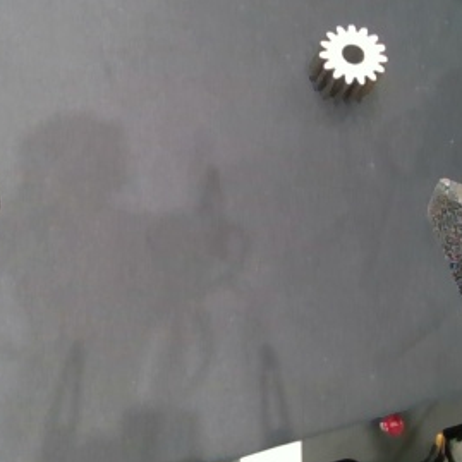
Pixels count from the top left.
Can the hand, opened 3 inches, get around the gear near (x=349, y=62)?
yes

distance from camera to the gear near (x=349, y=62) in inches? A rough figure will do. Digits only.
14

